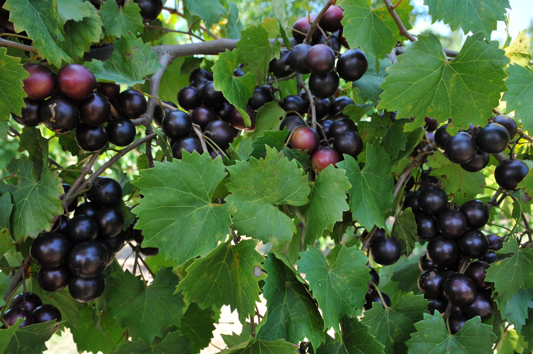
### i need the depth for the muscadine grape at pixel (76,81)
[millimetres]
275 millimetres

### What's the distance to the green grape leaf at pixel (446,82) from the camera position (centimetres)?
28.0 centimetres

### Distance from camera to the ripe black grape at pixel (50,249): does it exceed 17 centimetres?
yep

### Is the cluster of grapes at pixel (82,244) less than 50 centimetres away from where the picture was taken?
yep

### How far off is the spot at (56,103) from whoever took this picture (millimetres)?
275 millimetres

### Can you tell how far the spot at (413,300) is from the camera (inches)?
11.1 inches

